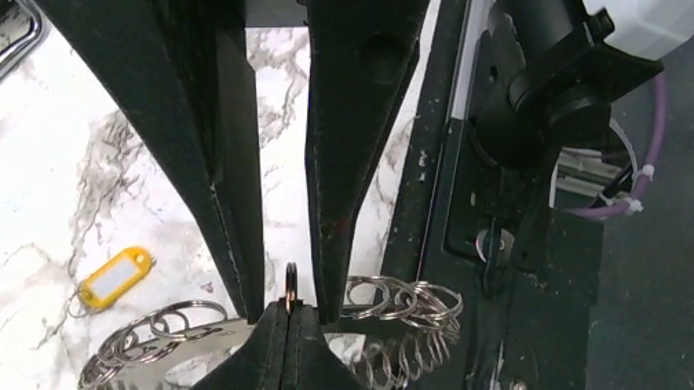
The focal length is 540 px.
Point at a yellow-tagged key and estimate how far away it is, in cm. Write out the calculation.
Location: (116, 280)
Opposite edges: (82, 304), (149, 251)
Size in the image = √((149 − 82)² + (304 − 251)²) = 85 px
True size ≈ 5.3 cm
Distance from the camera = focal length × true size / size in the image = 540 × 5.3 / 85 = 33.7 cm
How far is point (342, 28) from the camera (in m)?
0.080
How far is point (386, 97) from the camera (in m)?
0.092
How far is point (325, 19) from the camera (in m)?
0.079
